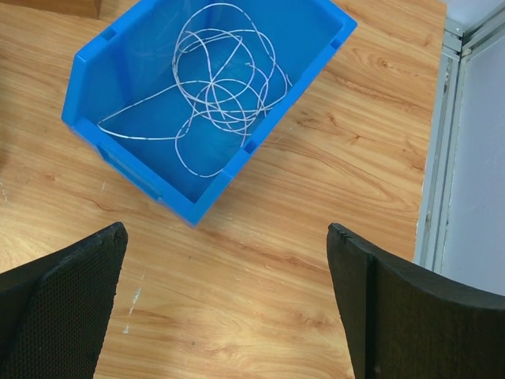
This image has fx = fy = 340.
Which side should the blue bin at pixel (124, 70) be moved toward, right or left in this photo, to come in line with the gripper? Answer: Right
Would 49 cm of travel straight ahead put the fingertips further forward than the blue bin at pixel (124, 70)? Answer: Yes
